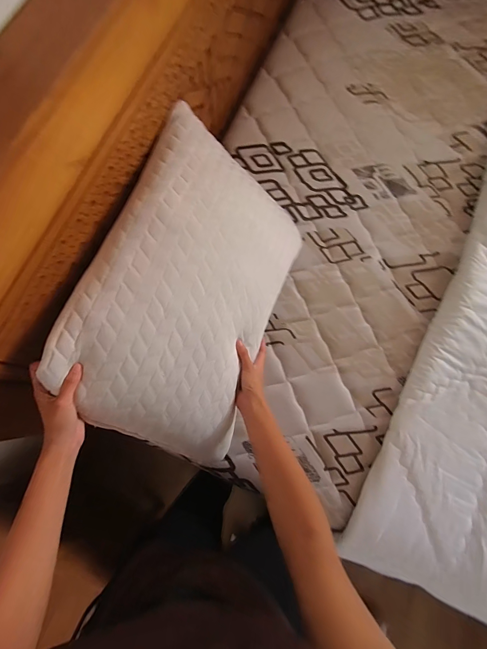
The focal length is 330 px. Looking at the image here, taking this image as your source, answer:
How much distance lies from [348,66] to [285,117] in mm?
250

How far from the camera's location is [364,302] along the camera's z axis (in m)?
0.748

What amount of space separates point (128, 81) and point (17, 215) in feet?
0.759

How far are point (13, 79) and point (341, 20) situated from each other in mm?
999

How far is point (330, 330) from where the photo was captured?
722mm

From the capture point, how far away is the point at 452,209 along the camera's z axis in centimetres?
80.3

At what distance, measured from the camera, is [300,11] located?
0.932 meters

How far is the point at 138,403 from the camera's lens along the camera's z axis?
0.466m

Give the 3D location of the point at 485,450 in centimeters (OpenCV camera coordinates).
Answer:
(47.1, 24.5, 63.9)

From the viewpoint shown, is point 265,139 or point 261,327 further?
point 265,139

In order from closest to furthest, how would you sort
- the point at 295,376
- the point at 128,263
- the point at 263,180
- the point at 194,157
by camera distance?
the point at 128,263, the point at 194,157, the point at 295,376, the point at 263,180

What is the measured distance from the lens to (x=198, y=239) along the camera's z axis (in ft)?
1.629

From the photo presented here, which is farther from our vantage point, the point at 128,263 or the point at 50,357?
the point at 128,263

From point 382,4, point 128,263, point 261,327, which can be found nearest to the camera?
point 128,263

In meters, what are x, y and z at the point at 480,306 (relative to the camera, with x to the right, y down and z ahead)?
(0.492, -0.038, 0.681)

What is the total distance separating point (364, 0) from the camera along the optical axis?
0.969m

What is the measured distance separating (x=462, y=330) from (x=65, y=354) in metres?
0.724

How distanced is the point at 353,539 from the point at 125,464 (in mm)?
839

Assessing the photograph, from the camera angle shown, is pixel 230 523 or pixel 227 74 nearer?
pixel 227 74

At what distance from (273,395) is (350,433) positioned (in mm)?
175

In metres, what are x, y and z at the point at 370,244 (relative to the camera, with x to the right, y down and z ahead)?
(0.299, -0.189, 0.772)

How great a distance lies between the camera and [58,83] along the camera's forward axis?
1.122 ft

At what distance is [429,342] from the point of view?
0.690 meters
